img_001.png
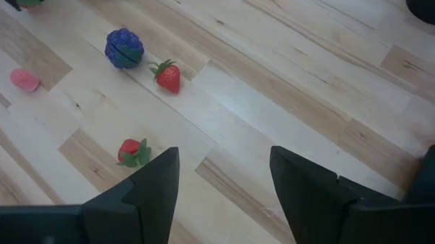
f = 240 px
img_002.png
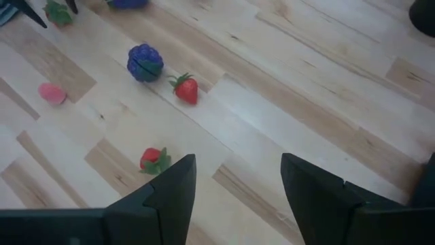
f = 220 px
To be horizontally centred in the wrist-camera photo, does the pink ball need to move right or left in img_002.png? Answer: right
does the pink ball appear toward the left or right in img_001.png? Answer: left
